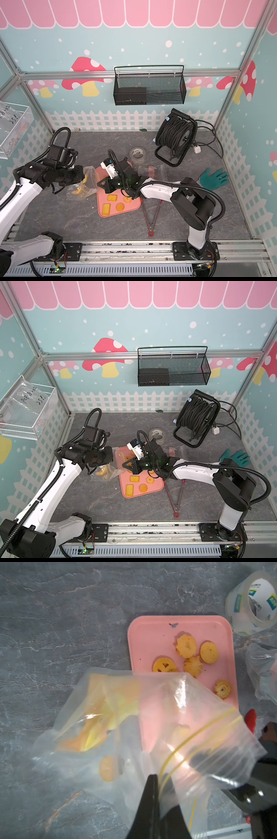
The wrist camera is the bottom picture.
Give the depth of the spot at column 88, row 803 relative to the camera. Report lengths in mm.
Roughly 282 mm

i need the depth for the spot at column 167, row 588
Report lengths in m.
Roughly 0.283 m

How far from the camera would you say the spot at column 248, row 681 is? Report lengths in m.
Roughly 0.333 m

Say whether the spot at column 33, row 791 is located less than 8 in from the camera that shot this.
Nope

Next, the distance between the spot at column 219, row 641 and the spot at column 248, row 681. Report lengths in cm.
Roughly 11.8 cm

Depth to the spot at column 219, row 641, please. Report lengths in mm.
Roughly 307 mm

